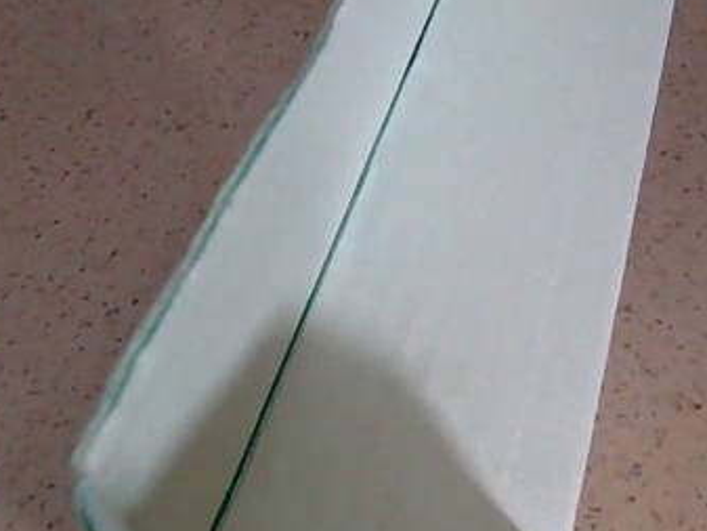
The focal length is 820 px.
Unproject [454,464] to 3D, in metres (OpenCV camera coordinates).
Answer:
(0.011, 0.021, 0.087)

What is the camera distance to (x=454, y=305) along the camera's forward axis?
95 mm

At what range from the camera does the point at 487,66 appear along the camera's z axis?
11.5 cm

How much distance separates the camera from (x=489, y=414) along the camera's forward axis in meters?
0.09

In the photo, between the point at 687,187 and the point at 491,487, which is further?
the point at 687,187

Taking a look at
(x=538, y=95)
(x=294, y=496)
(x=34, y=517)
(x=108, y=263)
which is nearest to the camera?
(x=294, y=496)

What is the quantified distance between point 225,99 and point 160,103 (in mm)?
28

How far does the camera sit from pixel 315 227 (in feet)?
0.30

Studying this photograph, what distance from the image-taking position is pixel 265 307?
86 mm

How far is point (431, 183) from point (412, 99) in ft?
0.04

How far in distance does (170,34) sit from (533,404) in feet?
1.11

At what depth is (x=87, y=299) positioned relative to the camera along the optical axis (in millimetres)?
263

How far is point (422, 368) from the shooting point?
0.296 ft

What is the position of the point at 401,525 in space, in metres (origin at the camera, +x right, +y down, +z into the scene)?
(0.005, 0.026, 0.082)

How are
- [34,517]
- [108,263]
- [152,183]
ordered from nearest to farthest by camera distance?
1. [34,517]
2. [108,263]
3. [152,183]

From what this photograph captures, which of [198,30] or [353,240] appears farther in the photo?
[198,30]

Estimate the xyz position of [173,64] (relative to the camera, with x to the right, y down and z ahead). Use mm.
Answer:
(-80, -89, 368)

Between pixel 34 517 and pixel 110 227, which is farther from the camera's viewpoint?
pixel 110 227

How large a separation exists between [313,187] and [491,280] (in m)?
0.02

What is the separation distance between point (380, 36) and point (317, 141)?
0.82 inches

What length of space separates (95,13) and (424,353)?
0.37 metres

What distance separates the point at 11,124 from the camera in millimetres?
343

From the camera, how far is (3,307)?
264 mm
